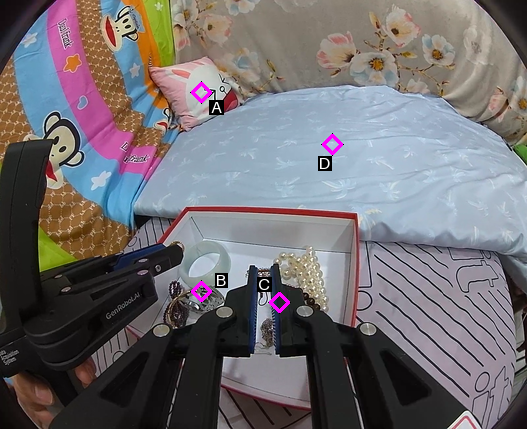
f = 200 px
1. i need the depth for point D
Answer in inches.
15.2 inches.
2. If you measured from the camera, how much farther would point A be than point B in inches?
18.6 inches.
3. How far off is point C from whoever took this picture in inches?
3.4 inches.
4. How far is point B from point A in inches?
31.6 inches.
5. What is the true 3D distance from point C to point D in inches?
15.1 inches.
